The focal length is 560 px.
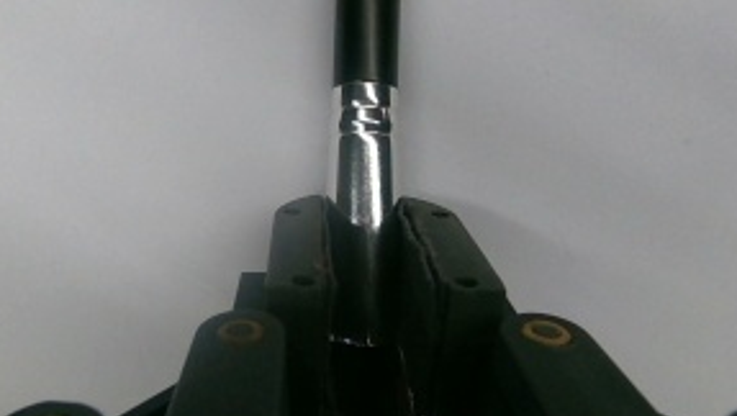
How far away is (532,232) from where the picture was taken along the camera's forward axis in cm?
11.3

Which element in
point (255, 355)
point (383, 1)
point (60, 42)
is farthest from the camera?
point (60, 42)

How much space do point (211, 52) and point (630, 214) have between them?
8.8 cm

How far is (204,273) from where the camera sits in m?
0.108

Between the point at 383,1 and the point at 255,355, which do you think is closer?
the point at 255,355

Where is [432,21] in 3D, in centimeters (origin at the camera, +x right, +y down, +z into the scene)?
(1.2, -3.6, 11.2)

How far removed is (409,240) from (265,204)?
0.120 feet

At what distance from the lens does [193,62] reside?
0.108 meters

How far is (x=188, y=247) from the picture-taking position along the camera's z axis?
0.107m

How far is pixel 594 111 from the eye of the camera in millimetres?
114

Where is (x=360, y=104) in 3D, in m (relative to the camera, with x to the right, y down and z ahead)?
(-0.001, -0.015, 0.084)

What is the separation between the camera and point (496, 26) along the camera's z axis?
0.113 m

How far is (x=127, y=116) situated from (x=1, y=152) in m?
0.026

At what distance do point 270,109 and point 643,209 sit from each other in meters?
0.075

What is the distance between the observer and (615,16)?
0.115 m

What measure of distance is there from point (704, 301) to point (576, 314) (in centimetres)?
2.5

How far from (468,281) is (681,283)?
2.49 inches

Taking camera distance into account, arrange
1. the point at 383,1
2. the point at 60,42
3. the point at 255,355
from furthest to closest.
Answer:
the point at 60,42, the point at 383,1, the point at 255,355

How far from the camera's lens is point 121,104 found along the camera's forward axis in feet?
0.349

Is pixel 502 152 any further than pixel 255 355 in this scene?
Yes

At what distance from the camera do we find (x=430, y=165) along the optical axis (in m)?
0.111

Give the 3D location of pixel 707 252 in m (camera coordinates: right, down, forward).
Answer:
(0.066, 0.009, 0.116)

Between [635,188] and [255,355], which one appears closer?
[255,355]
